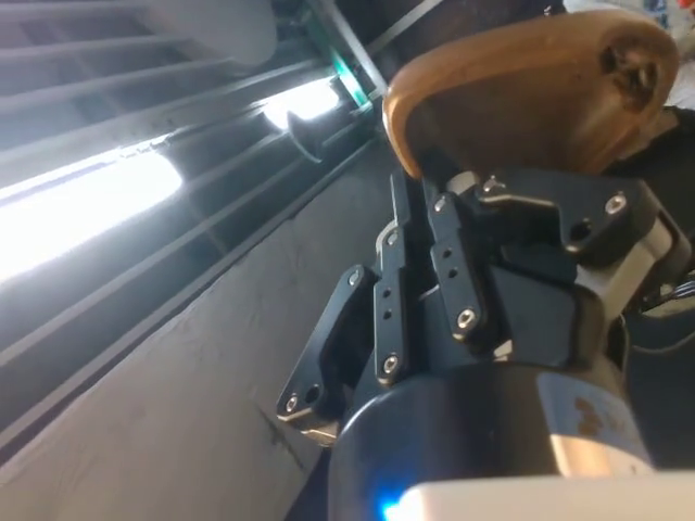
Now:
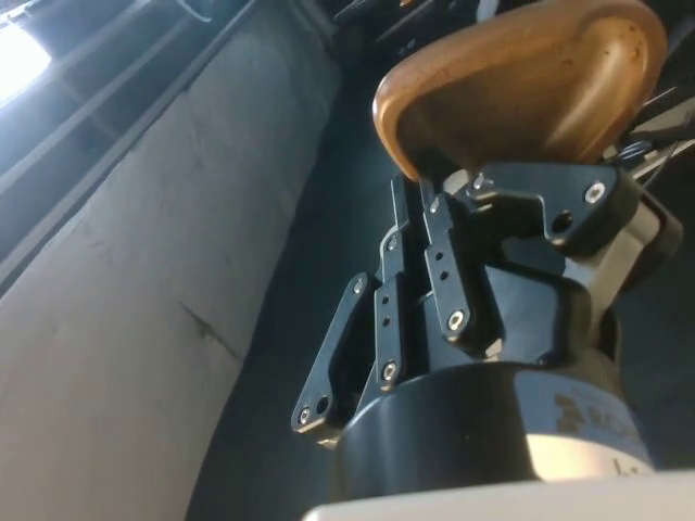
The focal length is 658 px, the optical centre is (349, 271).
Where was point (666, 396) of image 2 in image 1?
out of view
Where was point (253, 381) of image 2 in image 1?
[315, 496]
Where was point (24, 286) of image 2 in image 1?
[123, 371]
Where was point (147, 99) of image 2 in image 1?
[256, 222]
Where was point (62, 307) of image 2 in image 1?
[152, 395]
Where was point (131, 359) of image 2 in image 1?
[204, 455]
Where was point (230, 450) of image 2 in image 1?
out of view
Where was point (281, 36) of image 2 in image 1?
[384, 179]
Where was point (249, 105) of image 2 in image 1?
[346, 236]
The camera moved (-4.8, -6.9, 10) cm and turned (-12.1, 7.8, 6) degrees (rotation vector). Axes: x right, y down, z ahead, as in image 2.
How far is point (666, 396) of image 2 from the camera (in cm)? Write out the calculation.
Same point in image 1: out of view, so can't triangulate
Depth: about 114.3 cm
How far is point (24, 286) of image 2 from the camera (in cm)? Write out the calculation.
Same point in image 1: (123, 371)
Lens distortion: small
Corrected for the turn = (123, 371) rotated by (12.1, -7.8, -6) degrees = (26, 262)
Disparity in y = 262 - 286 = -24 px
Pixels from centre = 262 - 271 = -9 px
Depth = (focal length * move down - pixels from centre * move ahead) / disparity = (658 * (-6.9) - (-9) * 10) / (-24) = (-4540.2 - (-90)) / (-24) = -4450.2 / (-24) = 185.4 cm
